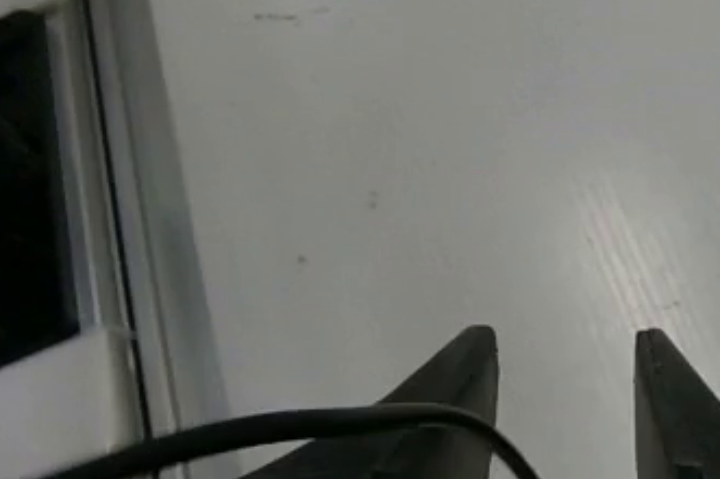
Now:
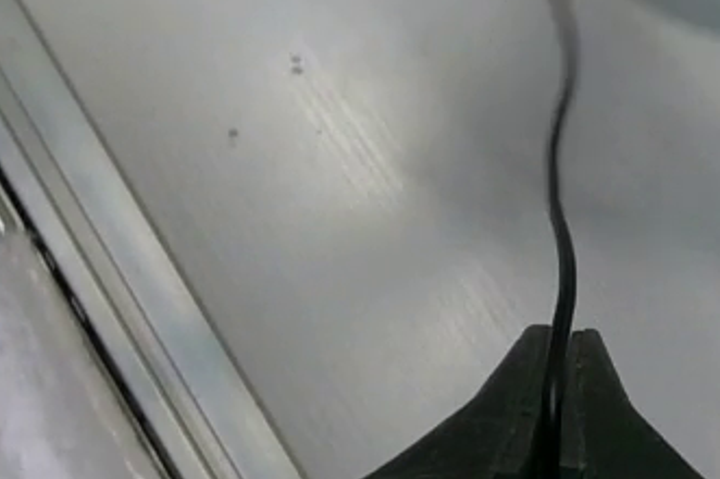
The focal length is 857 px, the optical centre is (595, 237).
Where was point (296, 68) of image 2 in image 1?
[373, 203]
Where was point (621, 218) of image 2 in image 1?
hidden
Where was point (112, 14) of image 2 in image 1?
[236, 144]
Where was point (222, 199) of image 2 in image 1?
[276, 322]
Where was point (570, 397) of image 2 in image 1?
on the gripper
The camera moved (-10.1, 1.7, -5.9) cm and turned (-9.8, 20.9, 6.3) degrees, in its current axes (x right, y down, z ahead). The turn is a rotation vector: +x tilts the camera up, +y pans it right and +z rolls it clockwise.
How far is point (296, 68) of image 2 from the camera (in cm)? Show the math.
Same point in image 1: (373, 203)
Lens distortion: small
Without the rotation = (373, 203) rotated by (9.8, -20.9, -6.3) degrees = (-37, 81)
Parallax in x = -37 − 296 = -333 px
Pixels from centre = -37 − 595 = -632 px
Depth = (focal length × move right − pixels from centre × move ahead) / parallax = (857 × (-10.1) − (-632) × (-5.9)) / (-333) = (-8655.7 − 3728.8) / (-333) = -12384.5 / (-333) = 37.2 cm
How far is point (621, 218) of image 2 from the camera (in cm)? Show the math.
Same point in image 1: hidden, so can't triangulate
Depth by eye ≈ 37.9 cm
